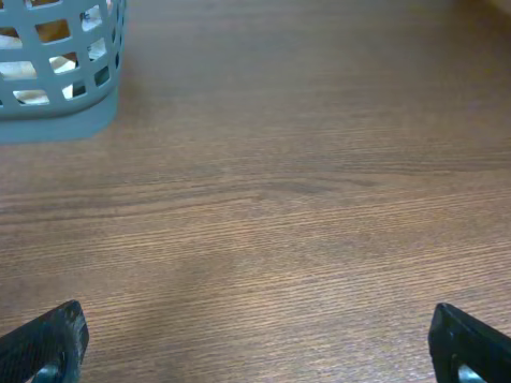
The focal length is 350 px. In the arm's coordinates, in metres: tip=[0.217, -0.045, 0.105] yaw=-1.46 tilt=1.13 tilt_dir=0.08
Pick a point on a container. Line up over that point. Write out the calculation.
Container: pixel (26, 113)
Where the gripper would land: below the image
Gap right in the image ≈ -0.171 m
Gap up in the image ≈ 0.179 m
Image right, in the arm's axes = (cos(yaw), sin(yaw)) = (cos(-1.46), sin(-1.46)) = (0.111, -0.994)
Image up, in the arm's axes = (-sin(yaw), cos(yaw)) = (0.994, 0.111)
Move = gap right * image right + gap up * image up = -0.171 * (0.111, -0.994) + 0.179 * (0.994, 0.111) = (0.159, 0.190) m
New position = tip + move = (0.217, -0.045) + (0.159, 0.190) = (0.376, 0.145) m
Distance to move = sqrt(0.159^2 + 0.190^2) = 0.248 m
Lined up already (within 0.02 m)? 0.248 >= 0.02, so no
